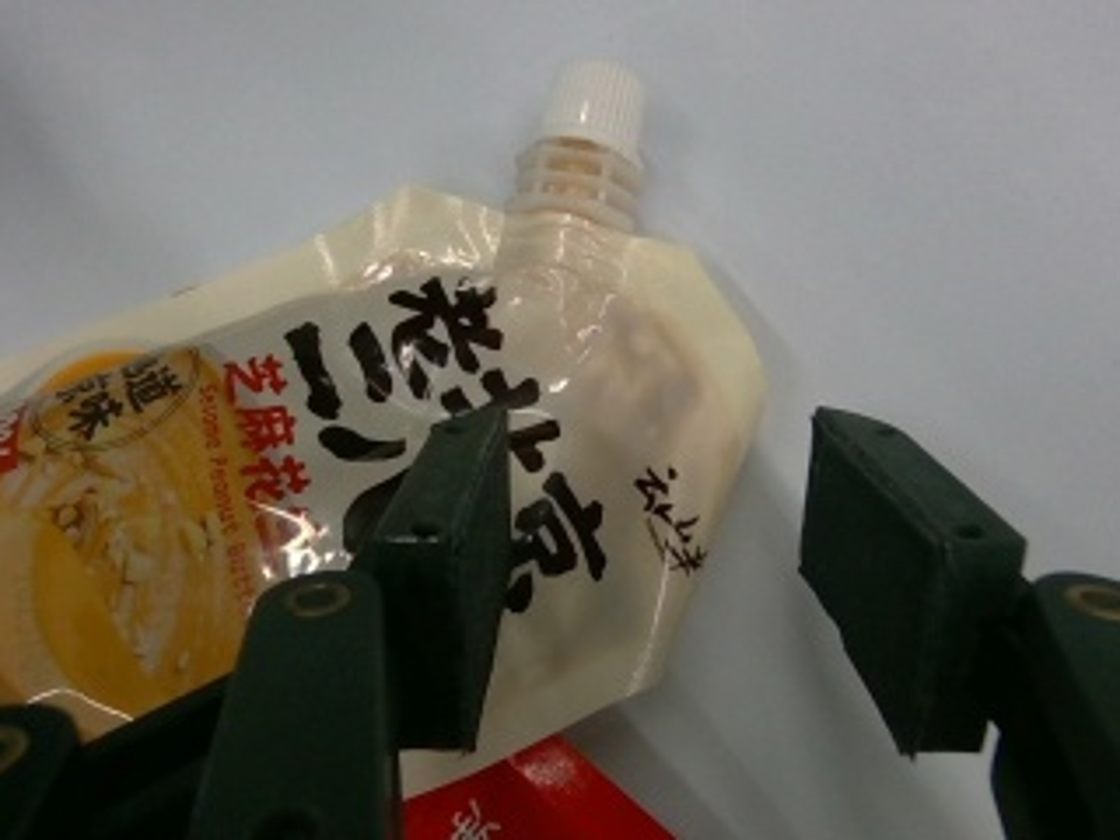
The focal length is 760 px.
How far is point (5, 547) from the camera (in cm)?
10.0
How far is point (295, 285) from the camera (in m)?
0.135
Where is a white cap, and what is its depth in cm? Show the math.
Location: (596, 96)
Endpoints: (551, 91), (641, 118)
Apparent span = √((641 - 551)² + (118 - 91)²) = 94 px
Real span ≈ 1.6 cm
Distance from the camera = focal length · real span / apparent span = 760 · 1.6 / 94 = 12.9 cm
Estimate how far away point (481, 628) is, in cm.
7.7
